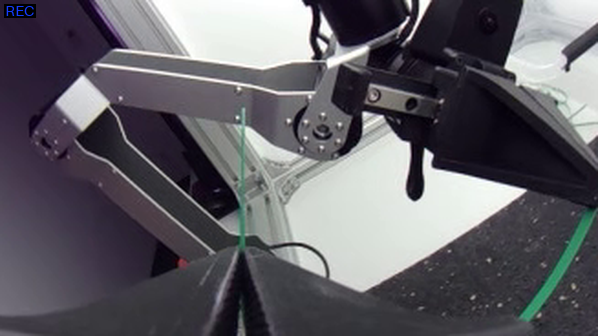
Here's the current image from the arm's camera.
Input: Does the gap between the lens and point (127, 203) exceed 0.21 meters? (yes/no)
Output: Yes
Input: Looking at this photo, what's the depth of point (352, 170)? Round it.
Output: 0.78 meters
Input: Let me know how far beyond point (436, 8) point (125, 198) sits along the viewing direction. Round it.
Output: 0.16 meters
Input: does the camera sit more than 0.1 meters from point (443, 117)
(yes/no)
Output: Yes
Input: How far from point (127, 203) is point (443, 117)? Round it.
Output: 0.31 meters
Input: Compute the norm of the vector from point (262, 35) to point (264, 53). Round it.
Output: 0.03 meters
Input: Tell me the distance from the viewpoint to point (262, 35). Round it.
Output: 0.73 meters
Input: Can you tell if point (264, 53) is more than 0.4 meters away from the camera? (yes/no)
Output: Yes
